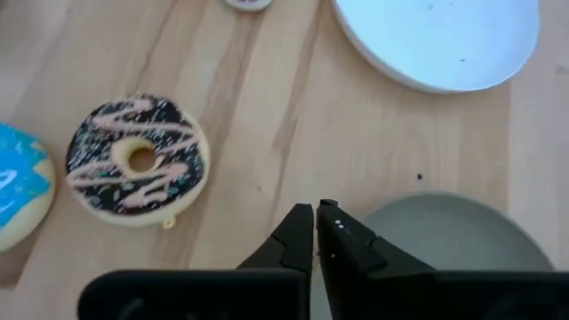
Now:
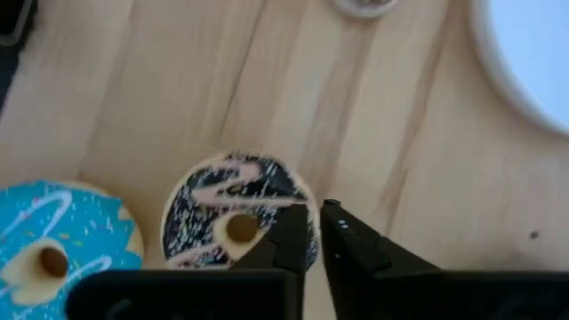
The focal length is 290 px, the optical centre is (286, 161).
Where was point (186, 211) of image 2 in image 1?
[86, 133]
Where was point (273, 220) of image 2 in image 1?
[163, 143]
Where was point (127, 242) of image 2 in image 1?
[35, 164]
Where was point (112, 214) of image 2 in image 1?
[24, 141]
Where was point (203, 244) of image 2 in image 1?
[98, 161]
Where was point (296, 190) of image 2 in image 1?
[182, 119]
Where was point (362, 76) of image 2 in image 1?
[252, 51]
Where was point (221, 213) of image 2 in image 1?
[118, 136]
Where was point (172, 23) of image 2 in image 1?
[99, 16]
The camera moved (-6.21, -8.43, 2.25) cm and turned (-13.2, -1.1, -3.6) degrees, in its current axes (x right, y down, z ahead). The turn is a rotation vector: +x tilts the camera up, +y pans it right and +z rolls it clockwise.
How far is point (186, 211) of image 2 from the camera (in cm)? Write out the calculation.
In image 1: (86, 133)
Lens distortion: small
Without the rotation = (86, 133) rotated by (13.2, 1.1, 3.6) degrees = (88, 50)
Parallax in y = 50 − 211 = -161 px
Pixels from centre = 50 − 161 = -111 px
Depth = (focal length × move down − pixels from centre × move ahead) / parallax = (290 × (-8.43) − (-111) × 2.25) / (-161) = (-2444.7 − (-249.75)) / (-161) = -2194.95 / (-161) = 13.6 cm
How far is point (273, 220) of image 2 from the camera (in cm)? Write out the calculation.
In image 1: (163, 143)
Lens distortion: small
Without the rotation = (163, 143) rotated by (13.2, 1.1, 3.6) degrees = (168, 66)
Parallax in y = 66 − 220 = -154 px
Pixels from centre = 66 − 161 = -95 px
Depth = (focal length × move down − pixels from centre × move ahead) / parallax = (290 × (-8.43) − (-95) × 2.25) / (-154) = (-2444.7 − (-213.75)) / (-154) = -2230.95 / (-154) = 14.5 cm
